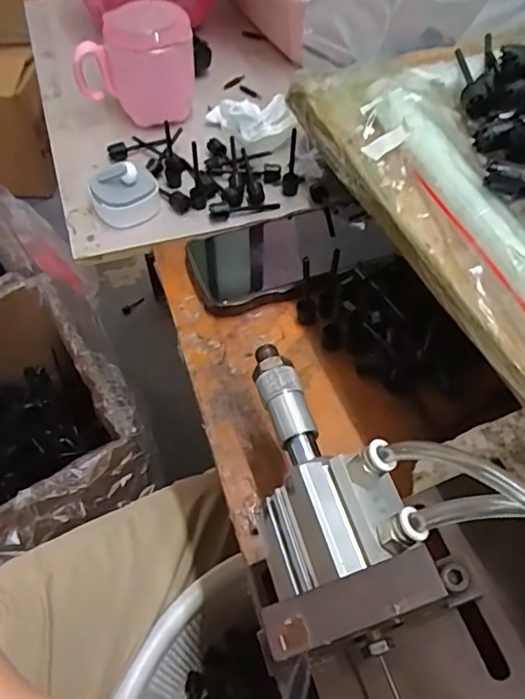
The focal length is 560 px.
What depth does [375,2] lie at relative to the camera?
1.231ft

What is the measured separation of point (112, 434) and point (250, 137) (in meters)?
0.38

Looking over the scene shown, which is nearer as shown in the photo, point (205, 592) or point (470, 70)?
point (470, 70)

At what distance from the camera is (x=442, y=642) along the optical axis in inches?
10.11

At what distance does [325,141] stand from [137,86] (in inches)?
10.96

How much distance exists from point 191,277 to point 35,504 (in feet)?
1.12

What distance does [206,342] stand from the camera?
1.333 ft

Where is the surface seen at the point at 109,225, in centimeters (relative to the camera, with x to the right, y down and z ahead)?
(-13.1, -10.6, 47.7)

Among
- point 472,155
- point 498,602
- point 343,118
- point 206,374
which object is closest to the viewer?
point 498,602

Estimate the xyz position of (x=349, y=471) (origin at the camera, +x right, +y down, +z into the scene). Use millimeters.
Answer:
(39, 55, 251)

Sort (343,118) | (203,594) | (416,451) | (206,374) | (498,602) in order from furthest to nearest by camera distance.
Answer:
(203,594)
(206,374)
(343,118)
(498,602)
(416,451)

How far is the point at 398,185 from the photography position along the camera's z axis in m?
0.29

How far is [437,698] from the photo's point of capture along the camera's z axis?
247mm

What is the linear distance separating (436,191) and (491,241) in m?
0.04

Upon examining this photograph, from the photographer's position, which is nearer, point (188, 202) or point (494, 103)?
point (494, 103)

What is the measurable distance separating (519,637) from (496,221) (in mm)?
189

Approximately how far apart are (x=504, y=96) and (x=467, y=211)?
89mm

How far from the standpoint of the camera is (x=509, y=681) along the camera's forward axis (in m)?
0.24

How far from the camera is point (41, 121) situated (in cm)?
129.1

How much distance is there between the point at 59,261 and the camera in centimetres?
102.4

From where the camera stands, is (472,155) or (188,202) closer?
(472,155)

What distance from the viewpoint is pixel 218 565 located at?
482 millimetres

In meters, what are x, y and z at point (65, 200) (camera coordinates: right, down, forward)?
(-0.174, -0.132, 0.491)
